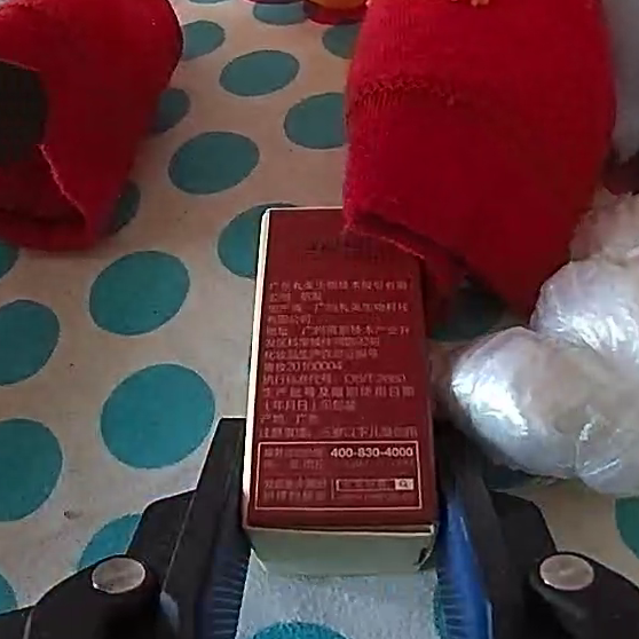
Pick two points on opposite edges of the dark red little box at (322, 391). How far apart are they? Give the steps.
Physical span ≈ 2.7 cm
Endpoints: (250, 391), (428, 391)
Span in pixels = 428 − 250 = 178 px
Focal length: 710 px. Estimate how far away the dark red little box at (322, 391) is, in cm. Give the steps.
Depth = focal length × physical span / span in pixels = 710 × 2.7 / 178 = 10.8 cm
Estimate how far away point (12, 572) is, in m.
0.118
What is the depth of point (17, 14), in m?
0.143
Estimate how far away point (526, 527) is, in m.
0.088
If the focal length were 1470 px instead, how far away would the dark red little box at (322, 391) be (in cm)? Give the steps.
Depth = focal length × physical span / span in pixels = 1470 × 2.7 / 178 = 22.3 cm
